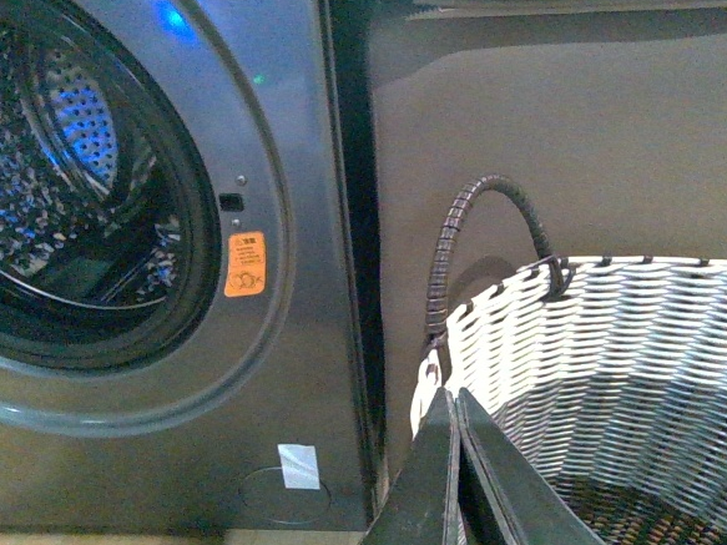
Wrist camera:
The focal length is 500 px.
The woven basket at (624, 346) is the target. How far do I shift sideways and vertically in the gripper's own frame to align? right by 7.2 inches, then down by 7.2 inches
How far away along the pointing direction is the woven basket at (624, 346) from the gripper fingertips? 10.4 inches
